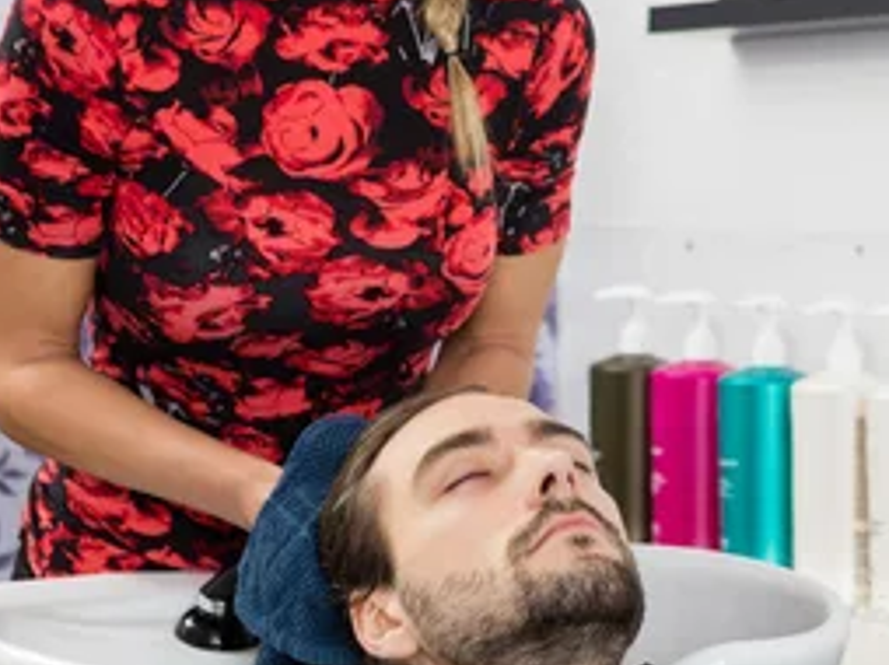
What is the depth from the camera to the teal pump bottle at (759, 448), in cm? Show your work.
Opposite edges: (762, 297), (753, 560)
True size parallel to the image plane ~ 25.7 cm
Size in the image = sqrt((762 - 753)**2 + (560 - 297)**2) = 263 px
Focal length ~ 2200 px
Distance from the camera = focal length * true size / size in the image = 2200 * 25.7 / 263 = 215.0 cm
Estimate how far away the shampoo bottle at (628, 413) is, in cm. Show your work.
Opposite edges: (647, 289), (633, 538)
True size parallel to the image plane ~ 26.2 cm
Size in the image = sqrt((647 - 633)**2 + (538 - 289)**2) = 249 px
Distance from the camera = focal length * true size / size in the image = 2200 * 26.2 / 249 = 231.5 cm
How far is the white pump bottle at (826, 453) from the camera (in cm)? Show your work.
Opposite edges: (831, 302), (826, 587)
True size parallel to the image plane ~ 27.0 cm
Size in the image = sqrt((831 - 826)**2 + (587 - 302)**2) = 285 px
Distance from the camera = focal length * true size / size in the image = 2200 * 27.0 / 285 = 208.4 cm
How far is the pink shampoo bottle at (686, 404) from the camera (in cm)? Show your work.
Opposite edges: (690, 291), (681, 547)
True size parallel to the image plane ~ 25.7 cm
Size in the image = sqrt((690 - 681)**2 + (547 - 291)**2) = 256 px
Distance from the camera = focal length * true size / size in the image = 2200 * 25.7 / 256 = 220.9 cm
